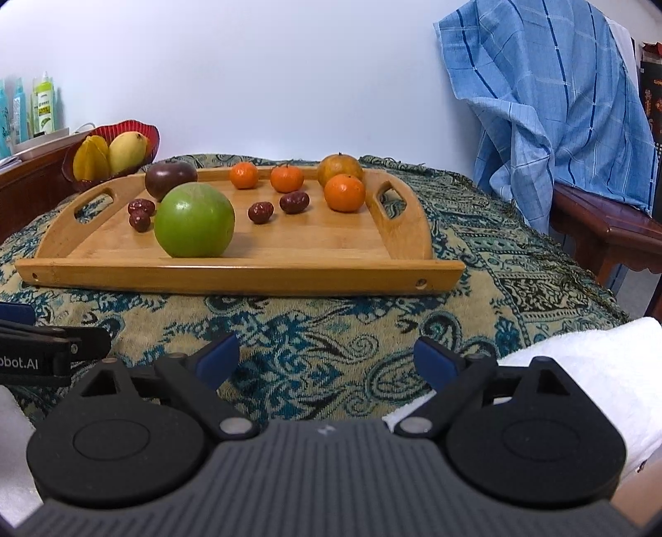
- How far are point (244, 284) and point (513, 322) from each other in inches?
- In the real scene, point (244, 284) and point (513, 322) are separated by 7.4 in, point to point.
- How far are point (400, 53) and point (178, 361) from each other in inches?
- In the real scene, point (400, 53) and point (178, 361) are separated by 30.1 in, point to point.
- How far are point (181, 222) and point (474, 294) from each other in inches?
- In the real scene, point (181, 222) and point (474, 294) are separated by 8.5 in, point to point.
